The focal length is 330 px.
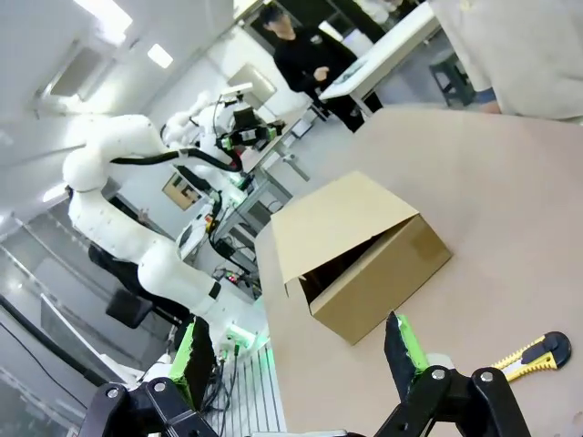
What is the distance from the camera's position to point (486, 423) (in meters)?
0.075

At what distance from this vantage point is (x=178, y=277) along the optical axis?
2.587ft

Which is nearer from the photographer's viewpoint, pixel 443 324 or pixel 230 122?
pixel 443 324

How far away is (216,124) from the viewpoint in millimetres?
801

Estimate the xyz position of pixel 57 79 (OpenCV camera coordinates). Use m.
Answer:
(-1.886, -1.190, 2.029)

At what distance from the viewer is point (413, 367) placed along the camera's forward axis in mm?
101

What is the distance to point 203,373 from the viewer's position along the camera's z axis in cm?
12.5

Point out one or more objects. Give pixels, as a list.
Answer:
- box [356,250]

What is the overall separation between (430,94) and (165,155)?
10.589 ft

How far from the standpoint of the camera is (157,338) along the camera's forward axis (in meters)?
4.004

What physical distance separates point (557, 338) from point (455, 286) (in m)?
0.160

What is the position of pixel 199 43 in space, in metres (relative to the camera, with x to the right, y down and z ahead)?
(-1.541, -3.106, 4.904)

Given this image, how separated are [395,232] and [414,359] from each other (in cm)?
28.8

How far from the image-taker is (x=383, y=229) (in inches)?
15.15

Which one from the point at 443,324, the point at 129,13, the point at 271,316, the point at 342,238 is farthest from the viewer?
the point at 129,13

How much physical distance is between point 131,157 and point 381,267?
0.709 meters

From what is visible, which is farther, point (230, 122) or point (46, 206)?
point (46, 206)

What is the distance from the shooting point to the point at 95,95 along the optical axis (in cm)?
296.2
